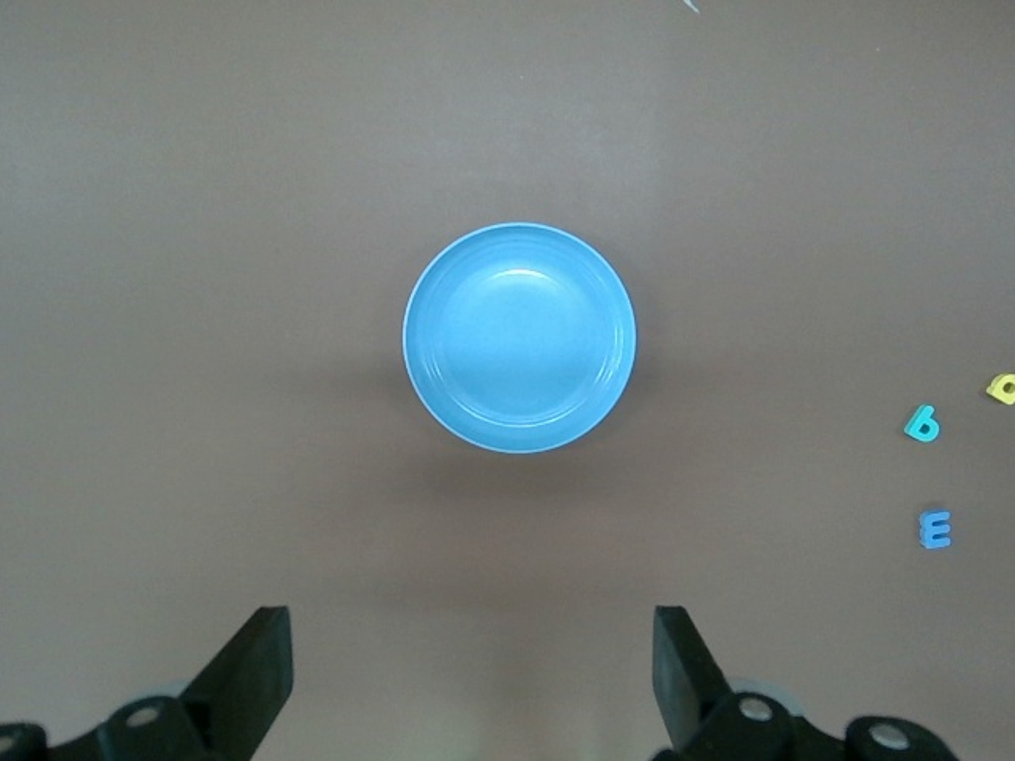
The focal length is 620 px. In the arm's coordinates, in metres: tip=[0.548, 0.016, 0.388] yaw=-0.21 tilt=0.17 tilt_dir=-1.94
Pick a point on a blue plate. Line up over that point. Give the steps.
Blue plate: at (519, 317)
Spot straight below the gripper: (512, 345)
Error right in the image ≈ 0.006 m
Error up in the image ≈ 0.024 m
Image right, in the arm's axes = (cos(yaw), sin(yaw)) = (cos(-0.21), sin(-0.21)) = (0.978, -0.208)
Image up, in the arm's axes = (-sin(yaw), cos(yaw)) = (0.208, 0.978)
Move = error right * image right + error up * image up = 0.006 * (0.978, -0.208) + 0.024 * (0.208, 0.978) = (0.011, 0.022) m
Target = tip + move = (0.548, 0.016) + (0.011, 0.022) = (0.559, 0.038) m
Distance to move = sqrt(0.011^2 + 0.022^2) = 0.025 m
Lined up before moving (within 0.02 m)? 0.025 >= 0.02, so no
